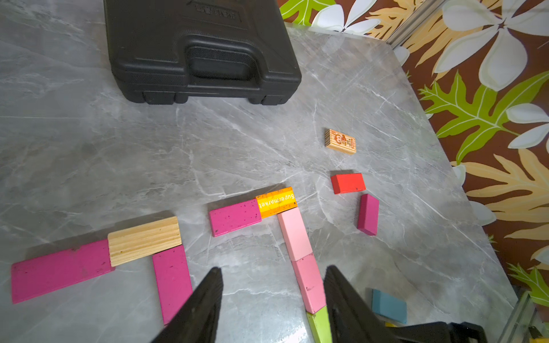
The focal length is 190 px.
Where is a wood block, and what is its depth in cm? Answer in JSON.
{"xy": [144, 240], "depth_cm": 19.0}
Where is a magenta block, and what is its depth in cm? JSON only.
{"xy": [59, 271], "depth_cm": 16.0}
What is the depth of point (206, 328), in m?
0.077
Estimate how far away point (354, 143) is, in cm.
36.4
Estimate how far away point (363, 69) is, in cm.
48.8
